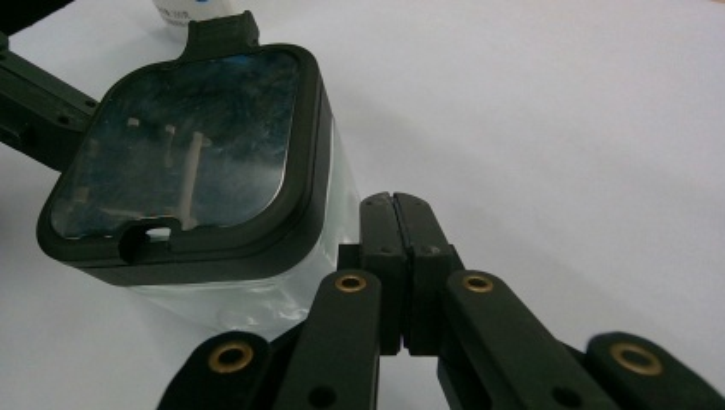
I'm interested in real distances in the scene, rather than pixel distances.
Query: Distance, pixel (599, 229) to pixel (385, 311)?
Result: Around 124 mm.
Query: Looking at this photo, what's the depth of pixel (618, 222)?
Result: Around 156 mm.
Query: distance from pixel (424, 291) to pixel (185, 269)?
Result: Around 59 mm.
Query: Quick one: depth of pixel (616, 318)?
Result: Around 137 mm.
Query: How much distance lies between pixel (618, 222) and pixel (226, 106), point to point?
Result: Around 160 mm.
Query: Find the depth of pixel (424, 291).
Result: Around 77 mm.
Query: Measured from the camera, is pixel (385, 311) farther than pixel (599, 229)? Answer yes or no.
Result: No.
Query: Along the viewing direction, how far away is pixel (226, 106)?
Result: Around 106 mm.
